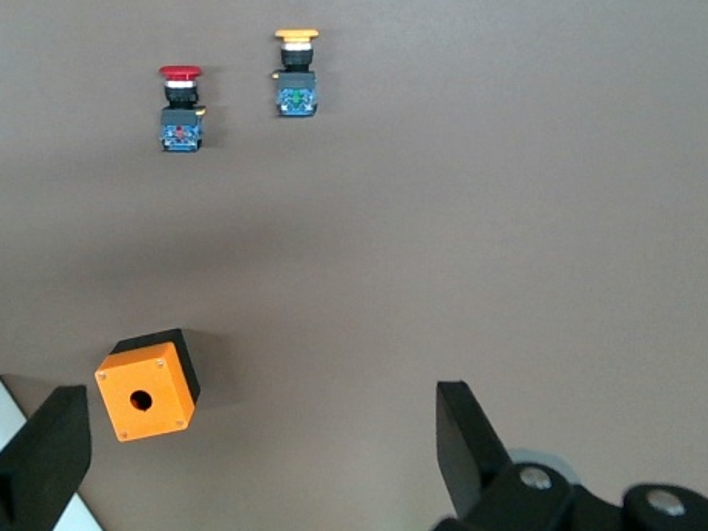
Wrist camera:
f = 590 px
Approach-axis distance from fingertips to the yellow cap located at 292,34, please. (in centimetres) approximately 37.8 centimetres
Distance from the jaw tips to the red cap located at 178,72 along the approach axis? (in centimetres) approximately 38.3 centimetres
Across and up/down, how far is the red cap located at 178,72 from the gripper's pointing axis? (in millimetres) left by 96 millimetres; up by 111 millimetres
